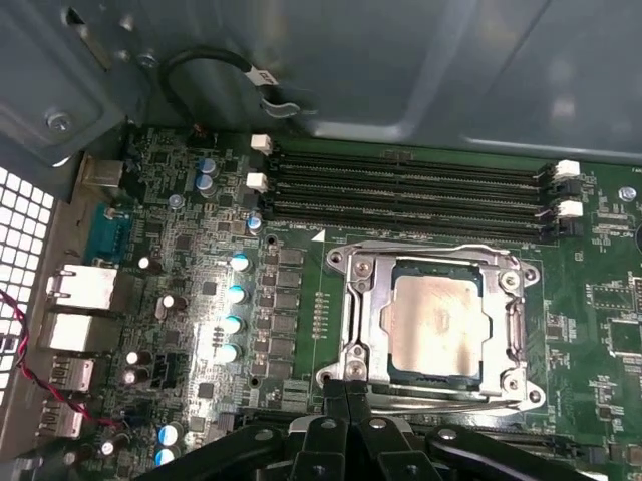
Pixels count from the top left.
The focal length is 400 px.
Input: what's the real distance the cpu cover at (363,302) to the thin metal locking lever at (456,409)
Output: 62 mm.
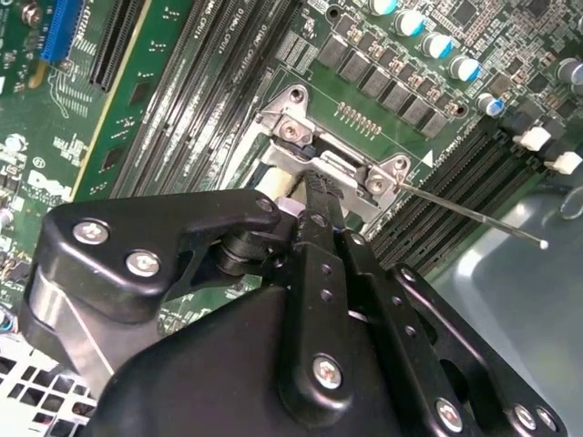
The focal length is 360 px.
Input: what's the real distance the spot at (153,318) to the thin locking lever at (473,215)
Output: 104 mm.
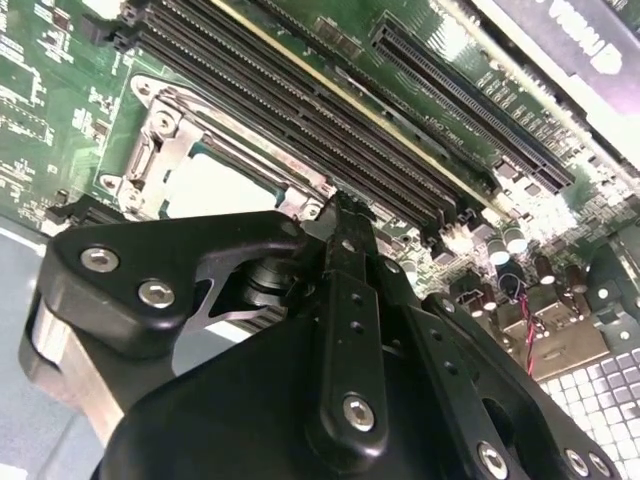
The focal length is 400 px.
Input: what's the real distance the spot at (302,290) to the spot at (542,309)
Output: 130 mm.
